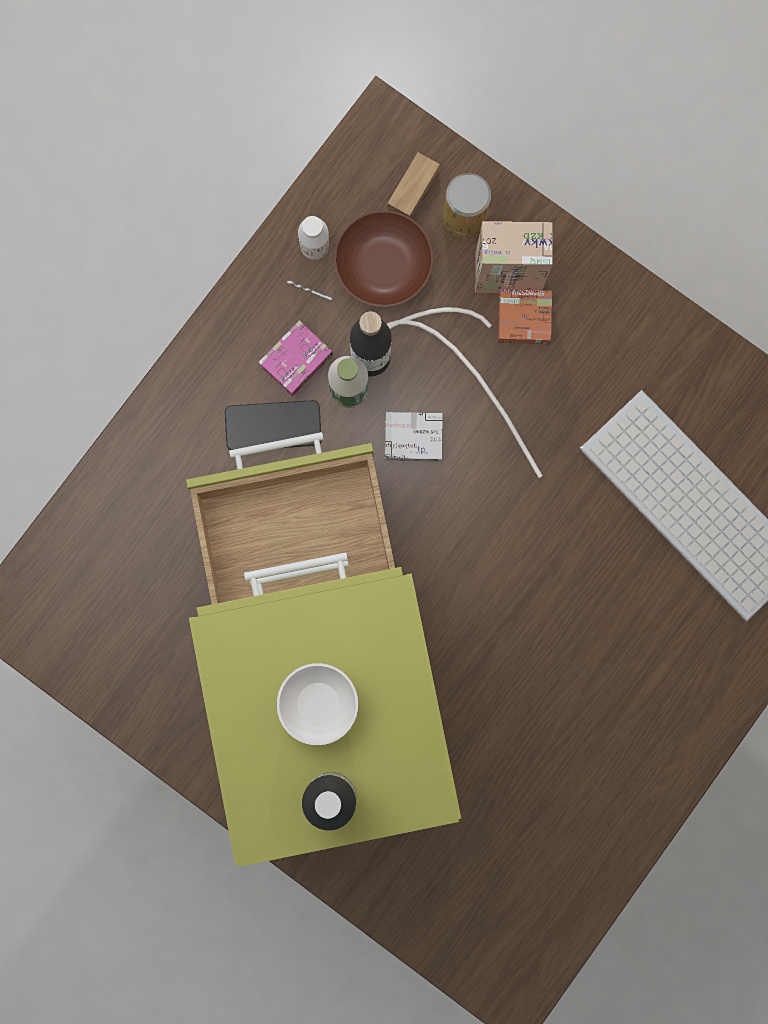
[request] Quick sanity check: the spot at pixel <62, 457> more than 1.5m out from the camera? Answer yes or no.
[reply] yes
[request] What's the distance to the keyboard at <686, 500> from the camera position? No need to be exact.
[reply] ~2.5m
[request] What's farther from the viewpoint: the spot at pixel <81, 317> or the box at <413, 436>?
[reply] the spot at pixel <81, 317>
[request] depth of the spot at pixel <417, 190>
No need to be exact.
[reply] ~2.5m
